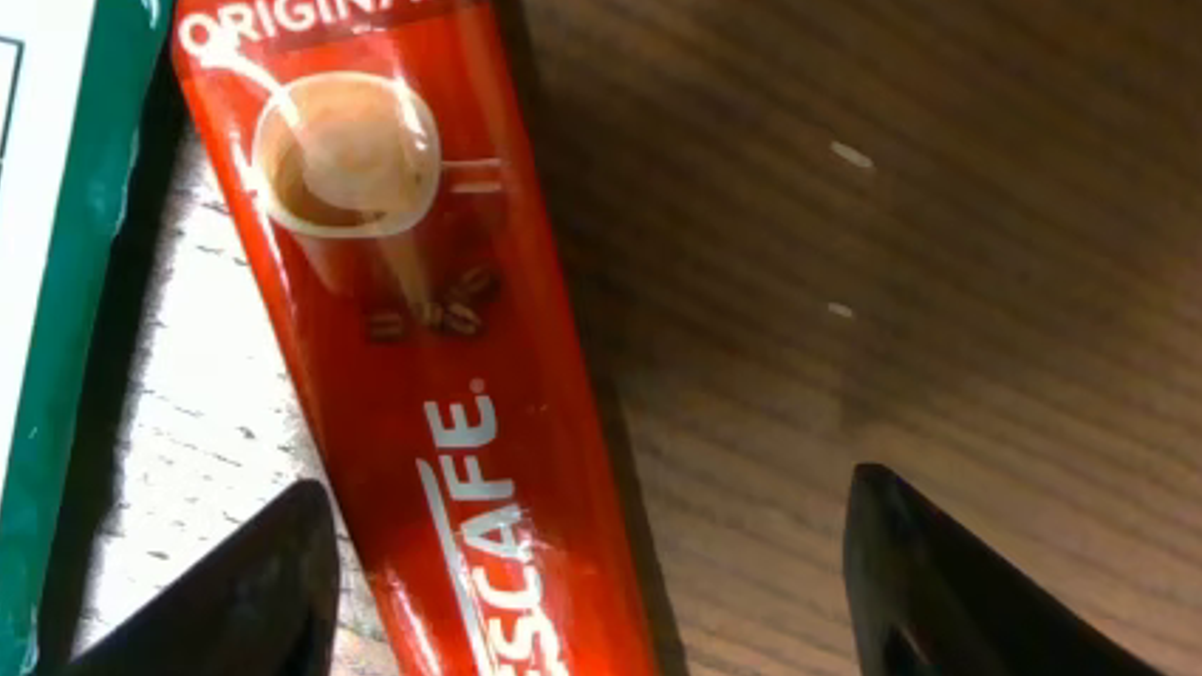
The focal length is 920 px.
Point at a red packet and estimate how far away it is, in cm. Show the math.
Position in the image: (337, 55)
Edges: (255, 270), (541, 202)
Apparent span = √((541 - 255)² + (270 - 202)²) = 294 px
True span ≈ 2.7 cm
Distance = focal length × true span / apparent span = 920 × 2.7 / 294 = 8.4 cm
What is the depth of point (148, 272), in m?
0.09
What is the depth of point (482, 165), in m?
0.08
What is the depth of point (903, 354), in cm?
10.6
